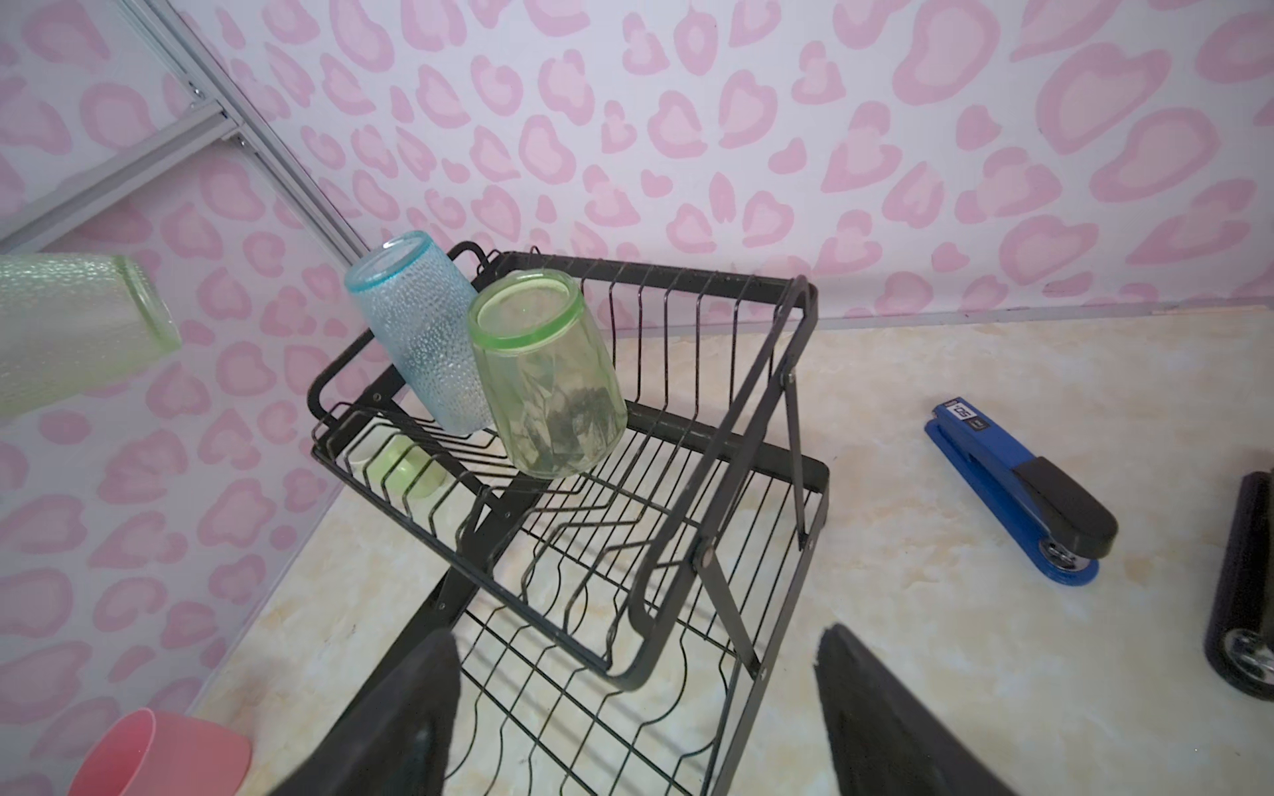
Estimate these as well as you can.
(1) Tell me the width of the blue stapler in the real world. Report lengths in m.
Solution: About 0.057 m.
(2) Estimate the translucent green faceted tumbler at pixel (551, 385)'s real width, not how big it looks in the image. Report lengths in m.
Solution: About 0.069 m.
(3) depth check: the blue stapler vs the translucent green faceted tumbler at pixel (551, 385), which is farther
Solution: The blue stapler.
(4) Please tell me the depth of the translucent blue dimpled tumbler at pixel (413, 294) as seen from the camera. Report lengths in m.
Solution: About 0.265 m.
